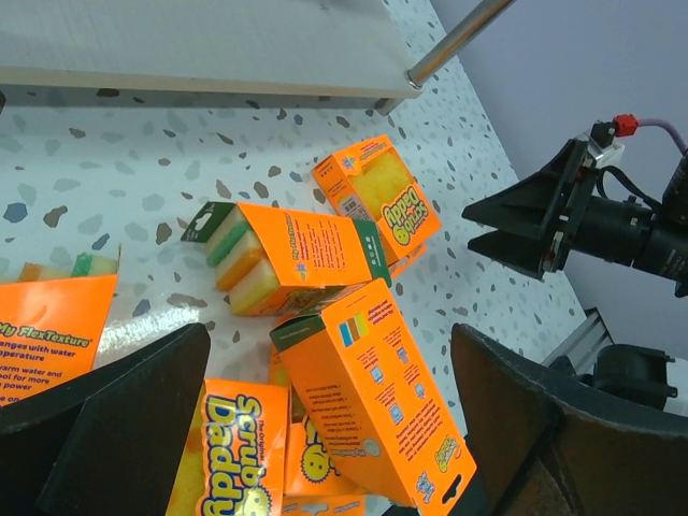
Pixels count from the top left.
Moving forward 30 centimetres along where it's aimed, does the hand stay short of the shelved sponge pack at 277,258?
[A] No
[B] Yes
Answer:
A
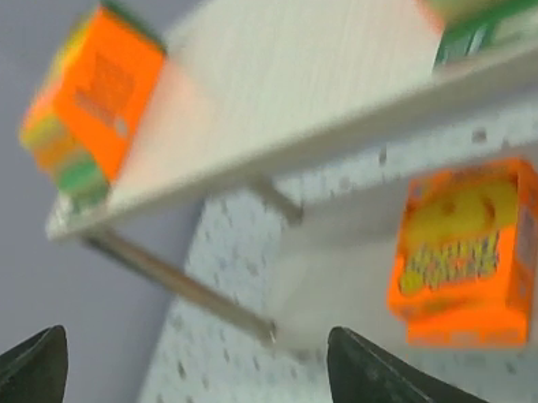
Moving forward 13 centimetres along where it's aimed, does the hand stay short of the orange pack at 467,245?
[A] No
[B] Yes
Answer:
B
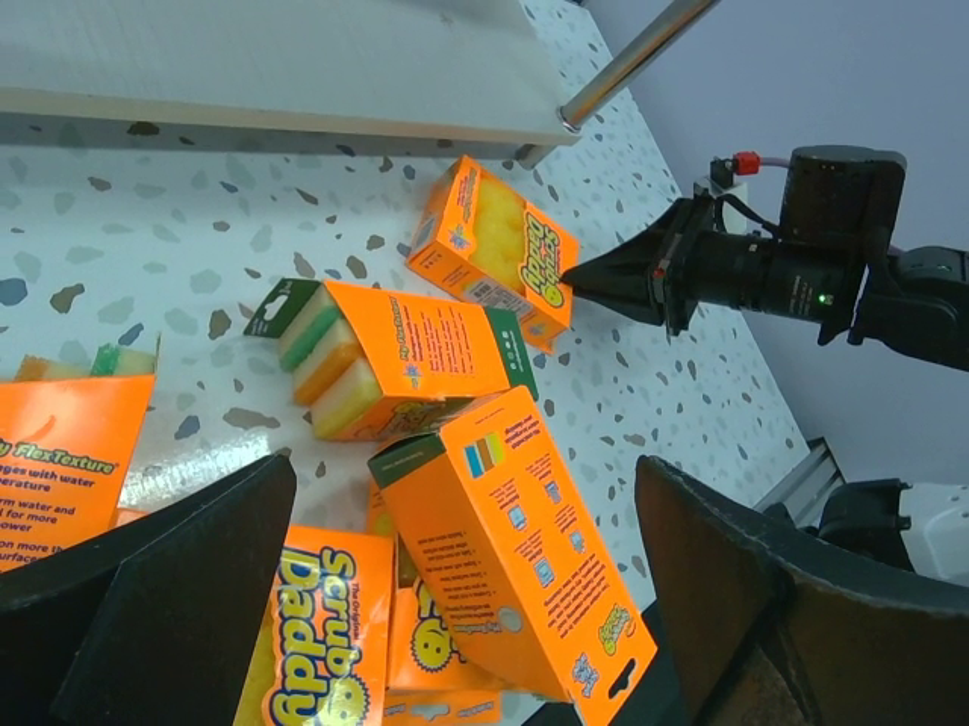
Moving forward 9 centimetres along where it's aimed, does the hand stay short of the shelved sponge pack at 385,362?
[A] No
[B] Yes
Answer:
B
